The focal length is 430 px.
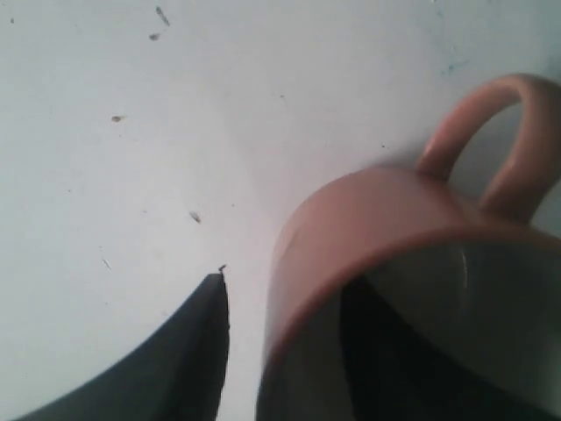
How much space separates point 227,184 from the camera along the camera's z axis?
0.544 ft

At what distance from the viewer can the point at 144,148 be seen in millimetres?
166

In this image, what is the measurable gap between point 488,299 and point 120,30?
168mm

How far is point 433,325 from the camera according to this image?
0.168 m

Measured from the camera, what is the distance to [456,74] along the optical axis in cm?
15.7

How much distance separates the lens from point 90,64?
163 mm

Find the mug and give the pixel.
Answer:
(368, 220)

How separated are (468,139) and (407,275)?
0.055m

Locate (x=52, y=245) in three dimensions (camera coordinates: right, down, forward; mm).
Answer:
(-90, 21, 172)

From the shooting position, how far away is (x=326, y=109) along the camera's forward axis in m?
0.161

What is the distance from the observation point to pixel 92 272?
17.3 centimetres

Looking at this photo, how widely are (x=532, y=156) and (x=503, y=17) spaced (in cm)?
9.3

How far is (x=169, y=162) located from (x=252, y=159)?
3.2 centimetres

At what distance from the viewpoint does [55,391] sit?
7.12 inches

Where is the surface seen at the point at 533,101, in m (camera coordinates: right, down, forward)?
(0.051, -0.018, 0.088)
